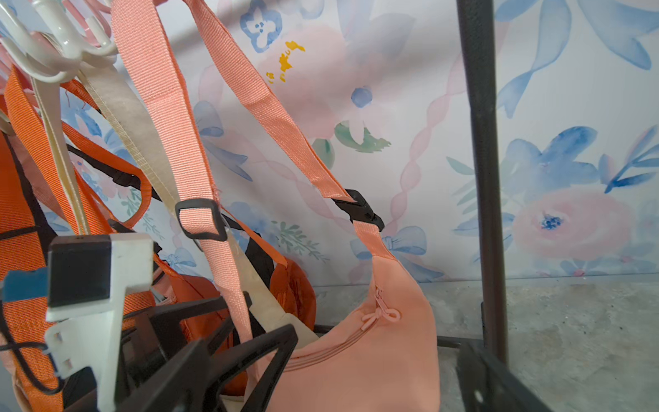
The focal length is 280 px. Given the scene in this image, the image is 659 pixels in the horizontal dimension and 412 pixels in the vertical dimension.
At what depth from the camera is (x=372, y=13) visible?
0.342 meters

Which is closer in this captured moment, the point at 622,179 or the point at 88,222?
the point at 88,222

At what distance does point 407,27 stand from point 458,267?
378 mm

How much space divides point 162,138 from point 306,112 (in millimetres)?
289

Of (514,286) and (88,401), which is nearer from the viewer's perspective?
(88,401)

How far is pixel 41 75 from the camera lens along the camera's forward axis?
203mm

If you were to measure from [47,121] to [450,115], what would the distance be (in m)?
0.423

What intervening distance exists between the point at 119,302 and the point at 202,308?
9.1 cm

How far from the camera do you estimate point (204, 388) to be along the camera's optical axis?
94 millimetres

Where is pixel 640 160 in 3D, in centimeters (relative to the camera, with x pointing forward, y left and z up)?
(33.8, -39.1, 5.3)

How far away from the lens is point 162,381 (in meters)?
0.075

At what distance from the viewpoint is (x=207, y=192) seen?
176mm

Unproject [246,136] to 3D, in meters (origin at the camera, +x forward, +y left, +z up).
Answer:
(0.489, 0.144, 0.113)

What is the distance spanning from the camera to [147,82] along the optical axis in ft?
0.542

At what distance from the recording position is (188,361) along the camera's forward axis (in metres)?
0.084

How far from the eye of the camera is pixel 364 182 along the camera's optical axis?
0.471 m

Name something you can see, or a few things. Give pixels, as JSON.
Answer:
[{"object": "salmon crescent bag", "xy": [345, 363]}]
